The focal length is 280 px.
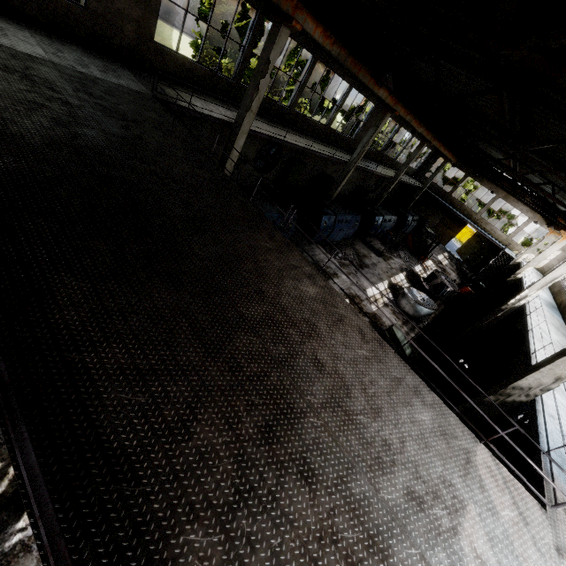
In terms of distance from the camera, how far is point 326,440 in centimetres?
324

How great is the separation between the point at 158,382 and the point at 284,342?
69.1 inches

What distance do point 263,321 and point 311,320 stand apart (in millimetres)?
949

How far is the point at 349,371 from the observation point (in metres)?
4.26

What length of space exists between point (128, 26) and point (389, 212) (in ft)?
71.6

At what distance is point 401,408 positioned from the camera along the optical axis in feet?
14.0

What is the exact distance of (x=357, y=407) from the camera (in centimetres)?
384

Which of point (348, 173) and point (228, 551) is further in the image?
point (348, 173)

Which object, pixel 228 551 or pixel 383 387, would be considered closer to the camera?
pixel 228 551

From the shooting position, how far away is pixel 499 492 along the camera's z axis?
13.2 ft

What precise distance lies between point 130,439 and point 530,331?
556 inches

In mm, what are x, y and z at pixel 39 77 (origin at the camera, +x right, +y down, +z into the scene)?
(-5149, -4345, 5980)

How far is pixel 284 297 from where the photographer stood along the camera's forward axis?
15.6ft

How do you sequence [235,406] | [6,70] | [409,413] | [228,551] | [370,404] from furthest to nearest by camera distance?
[6,70] > [409,413] > [370,404] > [235,406] > [228,551]

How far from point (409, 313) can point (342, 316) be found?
12.3 metres

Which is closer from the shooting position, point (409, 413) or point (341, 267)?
point (409, 413)

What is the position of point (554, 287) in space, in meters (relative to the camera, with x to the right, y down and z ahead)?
(22.16, 0.40, 23.06)

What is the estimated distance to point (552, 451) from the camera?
5.21 metres

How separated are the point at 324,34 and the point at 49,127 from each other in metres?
10.1

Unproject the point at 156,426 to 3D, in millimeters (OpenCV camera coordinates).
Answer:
(-1115, 1272, 2504)

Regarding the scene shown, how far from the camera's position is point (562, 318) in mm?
16812

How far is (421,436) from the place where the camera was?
4047 millimetres

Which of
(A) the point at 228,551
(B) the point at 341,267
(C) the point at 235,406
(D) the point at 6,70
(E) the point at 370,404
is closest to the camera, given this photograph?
(A) the point at 228,551
